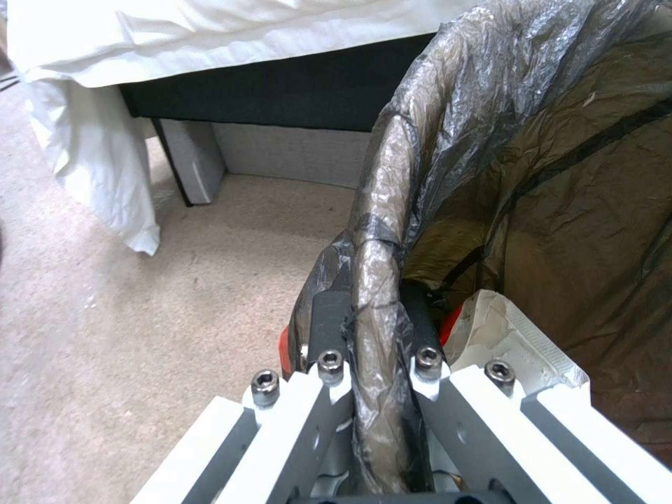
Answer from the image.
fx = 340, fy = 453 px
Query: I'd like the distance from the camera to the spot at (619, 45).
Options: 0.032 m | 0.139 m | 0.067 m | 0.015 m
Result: 0.139 m
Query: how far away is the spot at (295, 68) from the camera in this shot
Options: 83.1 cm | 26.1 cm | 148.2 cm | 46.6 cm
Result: 46.6 cm
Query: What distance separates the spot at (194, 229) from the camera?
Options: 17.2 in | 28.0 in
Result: 28.0 in
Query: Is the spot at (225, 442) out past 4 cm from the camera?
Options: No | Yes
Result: Yes
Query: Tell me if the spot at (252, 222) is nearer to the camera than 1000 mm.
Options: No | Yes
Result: Yes
